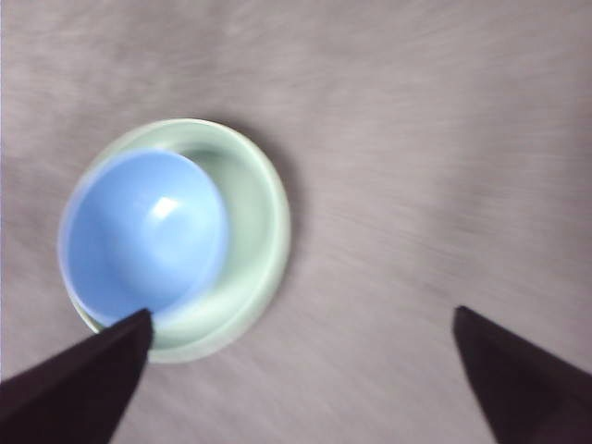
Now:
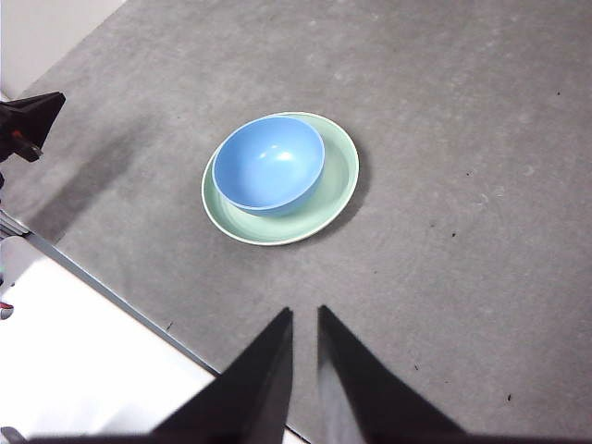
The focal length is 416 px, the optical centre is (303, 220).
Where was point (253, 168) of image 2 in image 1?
[136, 225]
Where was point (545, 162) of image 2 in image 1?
[564, 143]
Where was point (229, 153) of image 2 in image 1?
[87, 220]
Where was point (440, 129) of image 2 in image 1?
[398, 106]
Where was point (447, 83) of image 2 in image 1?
[397, 17]
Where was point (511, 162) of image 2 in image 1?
[511, 151]
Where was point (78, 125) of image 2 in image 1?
out of view
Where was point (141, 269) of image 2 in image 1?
hidden
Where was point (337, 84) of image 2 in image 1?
[231, 45]
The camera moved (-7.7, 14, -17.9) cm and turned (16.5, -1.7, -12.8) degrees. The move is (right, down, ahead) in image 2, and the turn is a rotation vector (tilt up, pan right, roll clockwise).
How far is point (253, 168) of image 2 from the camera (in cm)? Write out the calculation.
Match in image 1: (136, 225)
Lens distortion: small
Without the rotation = (136, 225) rotated by (-16.5, 1.7, 12.8) degrees = (134, 309)
Disparity in y = 309 − 168 = 141 px
Pixels from centre = 309 − 220 = 89 px
Depth = (focal length × move down − pixels from centre × move ahead) ÷ disparity = (416 × 14 − 89 × (-17.9)) ÷ 141 = (5824 − (-1593.1)) ÷ 141 = 7417.1 ÷ 141 = 52.6 cm
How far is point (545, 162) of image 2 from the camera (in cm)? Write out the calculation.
Match in image 1: (564, 143)
Lens distortion: small
Without the rotation = (564, 143) rotated by (-16.5, 1.7, 12.8) degrees = (581, 325)
Disparity in y = 325 − 162 = 163 px
Pixels from centre = 325 − 220 = 105 px
Depth = (focal length × move down − pixels from centre × move ahead) ÷ disparity = (416 × 14 − 105 × (-17.9)) ÷ 163 = (5824 − (-1879.5)) ÷ 163 = 7703.5 ÷ 163 = 47.3 cm
